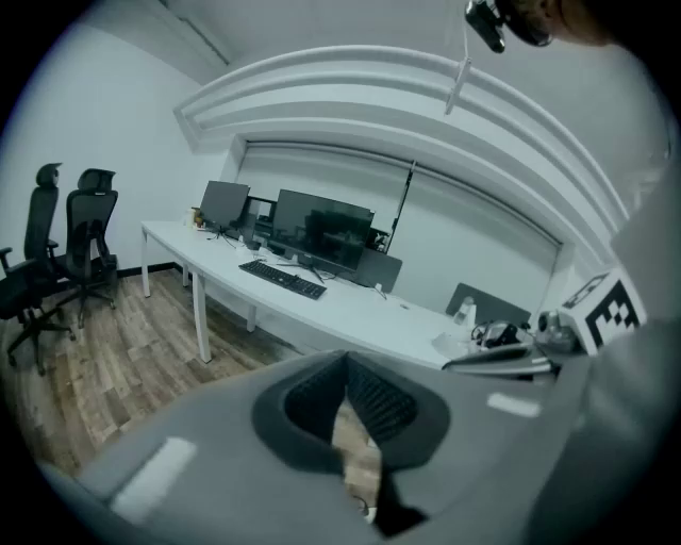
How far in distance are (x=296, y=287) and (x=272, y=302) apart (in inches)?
6.29

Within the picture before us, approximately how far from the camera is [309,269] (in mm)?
1083

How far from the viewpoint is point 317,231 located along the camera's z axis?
0.950 meters

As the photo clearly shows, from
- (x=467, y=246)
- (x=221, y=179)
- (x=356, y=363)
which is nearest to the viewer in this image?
(x=356, y=363)

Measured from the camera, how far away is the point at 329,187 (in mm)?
1345

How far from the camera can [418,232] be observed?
1247mm

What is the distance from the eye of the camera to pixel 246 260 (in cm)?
89.2

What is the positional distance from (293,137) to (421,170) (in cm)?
123.2

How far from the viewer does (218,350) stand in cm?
101.9

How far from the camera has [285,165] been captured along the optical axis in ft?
4.560

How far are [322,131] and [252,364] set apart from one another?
77.00 inches

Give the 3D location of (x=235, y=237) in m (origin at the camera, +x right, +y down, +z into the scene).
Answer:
(-0.987, -0.315, 1.275)

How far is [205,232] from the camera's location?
1.205m

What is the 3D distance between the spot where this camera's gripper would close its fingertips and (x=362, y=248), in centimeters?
82.6

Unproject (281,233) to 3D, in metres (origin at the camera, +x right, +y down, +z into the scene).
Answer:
(-0.420, -0.260, 1.010)

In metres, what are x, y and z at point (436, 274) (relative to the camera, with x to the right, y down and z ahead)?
(0.784, 0.013, 1.253)

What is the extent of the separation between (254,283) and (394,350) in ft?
2.057

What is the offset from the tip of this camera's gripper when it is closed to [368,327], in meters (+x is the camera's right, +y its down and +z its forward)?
(0.087, 0.163, 0.500)

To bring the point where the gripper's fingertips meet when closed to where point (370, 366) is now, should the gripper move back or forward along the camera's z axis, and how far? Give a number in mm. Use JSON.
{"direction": "back", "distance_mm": 23}

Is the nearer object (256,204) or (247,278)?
(247,278)

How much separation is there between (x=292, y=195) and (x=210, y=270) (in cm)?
65.5

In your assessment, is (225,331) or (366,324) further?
(225,331)

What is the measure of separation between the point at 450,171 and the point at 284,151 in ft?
5.187

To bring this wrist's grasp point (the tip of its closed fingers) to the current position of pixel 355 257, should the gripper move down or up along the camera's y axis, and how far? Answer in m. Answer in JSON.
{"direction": "up", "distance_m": 0.144}

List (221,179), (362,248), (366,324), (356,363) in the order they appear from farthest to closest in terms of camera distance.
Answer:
(221,179), (362,248), (366,324), (356,363)

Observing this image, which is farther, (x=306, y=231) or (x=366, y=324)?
(x=306, y=231)

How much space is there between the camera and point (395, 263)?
1038 mm
